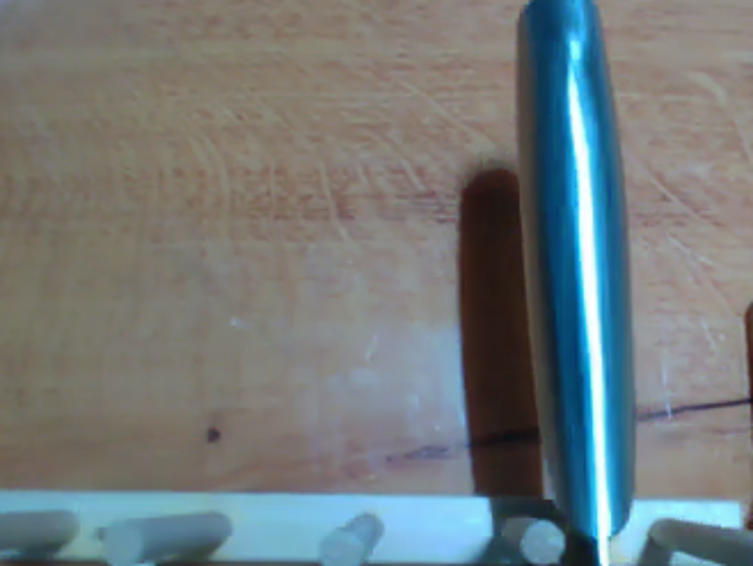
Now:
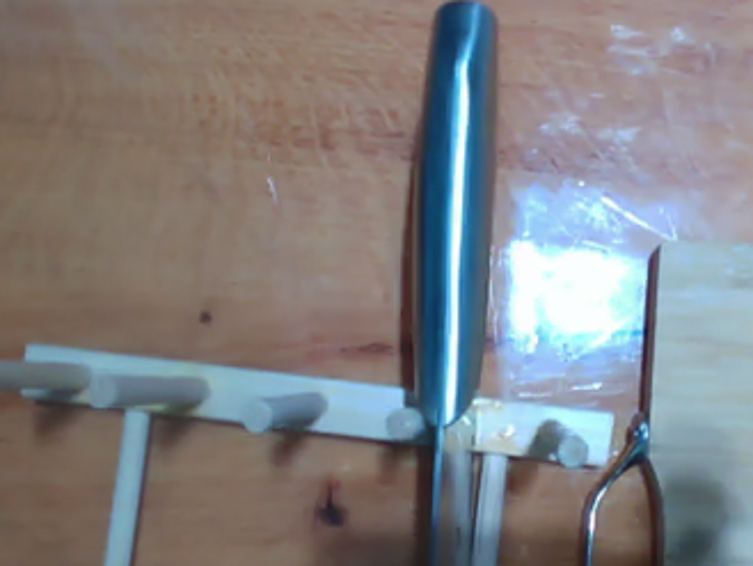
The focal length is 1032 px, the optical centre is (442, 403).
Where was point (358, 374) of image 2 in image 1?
[413, 486]
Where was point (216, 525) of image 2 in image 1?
out of view
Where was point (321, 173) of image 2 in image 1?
[341, 247]
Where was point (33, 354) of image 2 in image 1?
[0, 503]
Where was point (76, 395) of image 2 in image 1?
[59, 550]
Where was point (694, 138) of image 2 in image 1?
out of view
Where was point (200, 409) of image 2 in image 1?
[222, 550]
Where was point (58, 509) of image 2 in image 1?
out of view
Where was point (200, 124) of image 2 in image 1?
[188, 203]
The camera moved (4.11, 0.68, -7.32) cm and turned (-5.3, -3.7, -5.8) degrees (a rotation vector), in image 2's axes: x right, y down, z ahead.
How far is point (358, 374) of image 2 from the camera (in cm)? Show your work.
In image 1: (413, 486)
Lens distortion: small
With the camera's turn undone = (413, 486) rotated by (5.3, 3.7, 5.8) degrees = (476, 391)
Shift in x = 476 - 358 = 118 px
Pixels from centre = 476 - 442 = 34 px
Depth = (focal length * move right - pixels from centre * move ahead) / shift = (1032 * 4.11 - 34 * (-7.32)) / 118 = (4241.52 - (-248.88)) / 118 = 4490.4 / 118 = 38.1 cm
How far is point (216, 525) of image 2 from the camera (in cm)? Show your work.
In image 1: out of view, so can't triangulate
Depth ~ 38.9 cm
